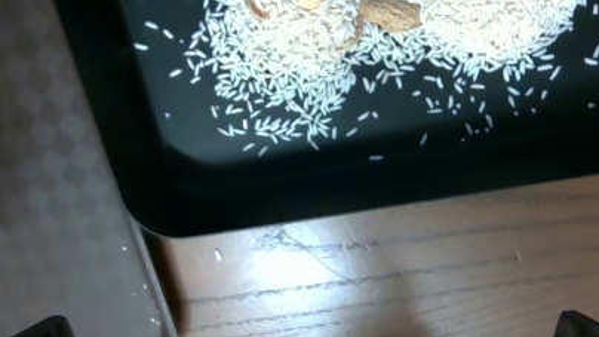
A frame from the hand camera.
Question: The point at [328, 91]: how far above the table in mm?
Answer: Its height is 0 mm.

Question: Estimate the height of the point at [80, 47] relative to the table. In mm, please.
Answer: Its height is 22 mm.

